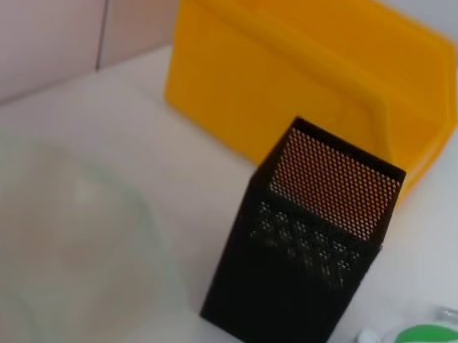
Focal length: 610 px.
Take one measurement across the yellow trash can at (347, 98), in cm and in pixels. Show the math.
True size: about 23.4 cm
Edge pixels: (180, 6), (440, 150)
Apparent size = sqrt((440 - 180)^2 + (150 - 6)^2) = 297 px
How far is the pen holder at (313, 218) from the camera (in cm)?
30.1
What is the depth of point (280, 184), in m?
0.378
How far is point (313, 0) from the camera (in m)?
0.529
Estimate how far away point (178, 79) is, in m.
0.487
